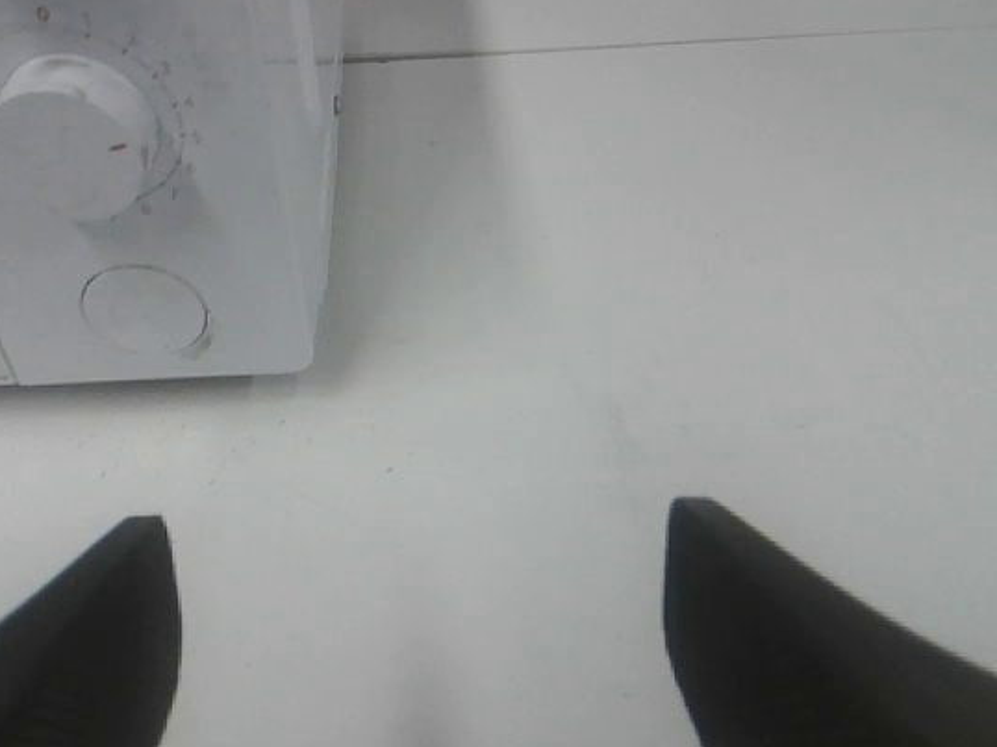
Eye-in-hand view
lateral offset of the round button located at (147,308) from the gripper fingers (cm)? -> left: 7.1 centimetres
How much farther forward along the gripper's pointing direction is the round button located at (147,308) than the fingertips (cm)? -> around 15.3 centimetres
